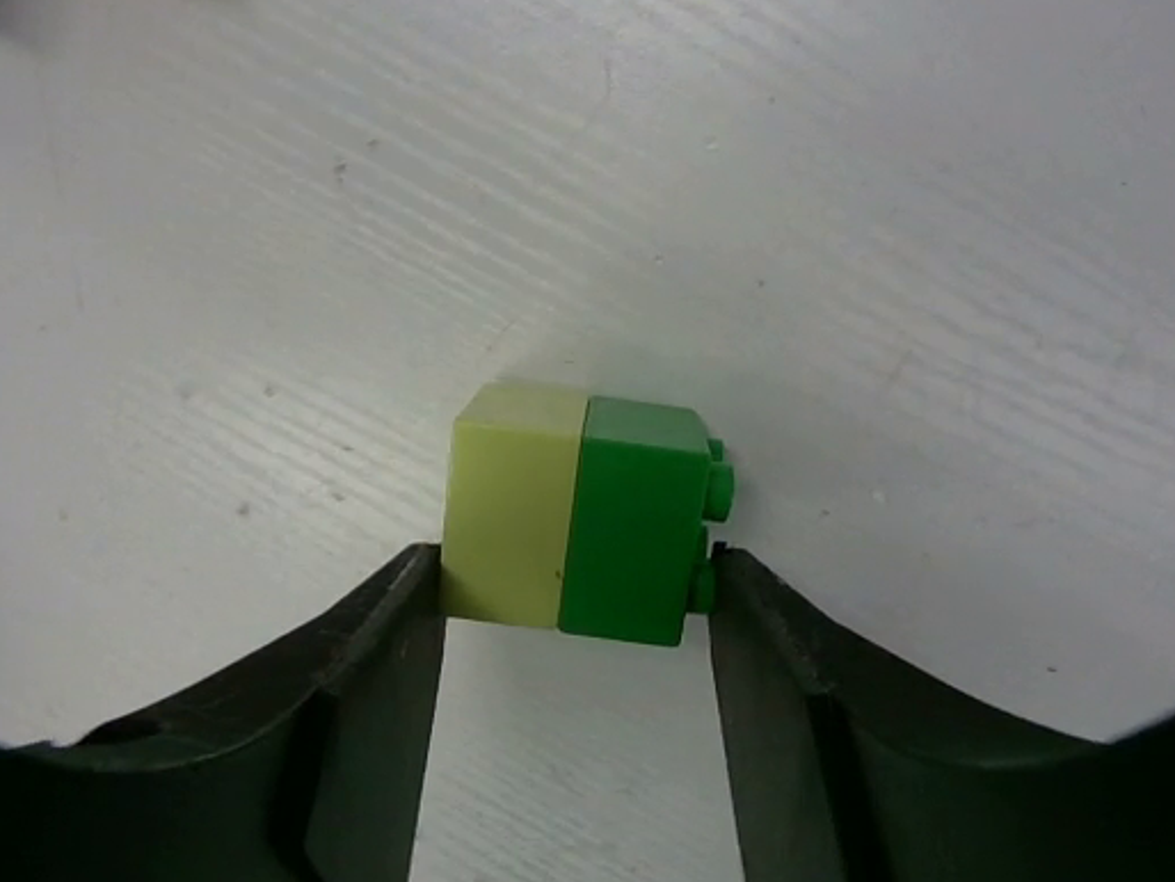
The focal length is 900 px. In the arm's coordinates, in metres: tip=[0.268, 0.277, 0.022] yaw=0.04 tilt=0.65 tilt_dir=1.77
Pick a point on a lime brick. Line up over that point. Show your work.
Lime brick: at (520, 433)
Going straight down, the gripper lands at: (575, 565)
Error right in the image: about -0.006 m
Error up in the image: about 0.025 m
Image right, in the arm's axes = (cos(yaw), sin(yaw)) = (cos(0.04), sin(0.04)) = (0.999, 0.040)
Image up, in the arm's axes = (-sin(yaw), cos(yaw)) = (-0.040, 0.999)
Move = error right * image right + error up * image up = -0.006 * (0.999, 0.040) + 0.025 * (-0.040, 0.999) = (-0.007, 0.025) m
New position = tip + move = (0.268, 0.277) + (-0.007, 0.025) = (0.261, 0.302) m
Length of the move = sqrt((-0.007)^2 + 0.025^2) = 0.026 m
Lined up before moving (within 0.02 m)? 0.026 >= 0.02, so no
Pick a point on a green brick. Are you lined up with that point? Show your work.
Green brick: at (657, 476)
Going straight down, the gripper lands at: (575, 565)
Error right in the image: about 0.014 m
Error up in the image: about 0.019 m
Image right, in the arm's axes = (cos(yaw), sin(yaw)) = (cos(0.04), sin(0.04)) = (0.999, 0.040)
Image up, in the arm's axes = (-sin(yaw), cos(yaw)) = (-0.040, 0.999)
Move = error right * image right + error up * image up = 0.014 * (0.999, 0.040) + 0.019 * (-0.040, 0.999) = (0.013, 0.020) m
New position = tip + move = (0.268, 0.277) + (0.013, 0.020) = (0.281, 0.297) m
Length of the move = sqrt(0.013^2 + 0.020^2) = 0.024 m
Lined up (within 0.02 m)? 0.024 >= 0.02, so no
